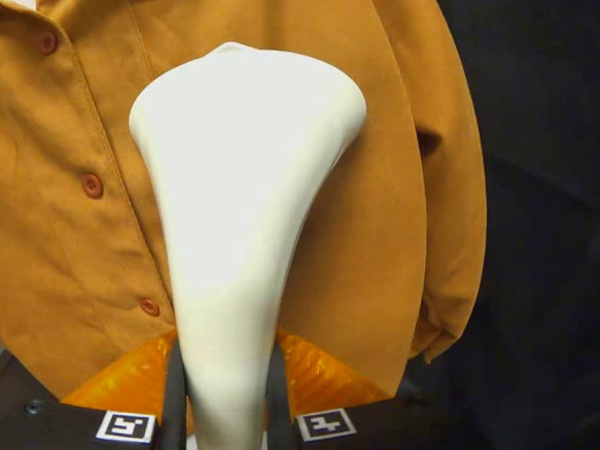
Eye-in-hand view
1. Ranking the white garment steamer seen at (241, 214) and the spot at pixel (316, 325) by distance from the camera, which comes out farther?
spot at pixel (316, 325)
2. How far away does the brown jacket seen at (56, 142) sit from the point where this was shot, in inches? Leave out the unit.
5.7
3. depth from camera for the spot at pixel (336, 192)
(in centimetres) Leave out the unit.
17.9
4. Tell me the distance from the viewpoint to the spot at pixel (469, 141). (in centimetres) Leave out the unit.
18.0
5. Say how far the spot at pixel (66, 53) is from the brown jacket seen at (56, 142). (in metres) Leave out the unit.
0.058
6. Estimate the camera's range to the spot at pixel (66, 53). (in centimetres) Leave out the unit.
12.0
